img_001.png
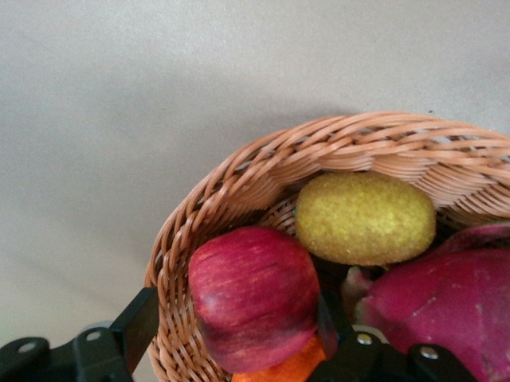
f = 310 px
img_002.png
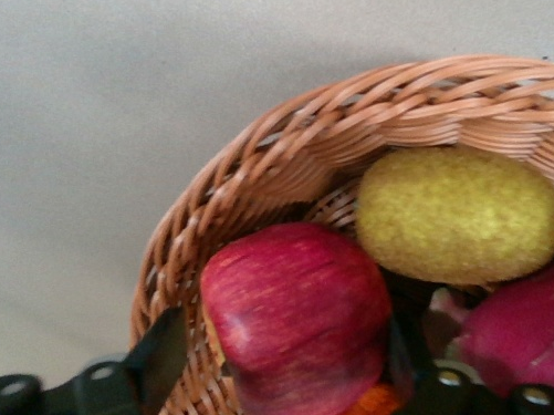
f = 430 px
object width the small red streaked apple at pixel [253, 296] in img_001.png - 0.06 m
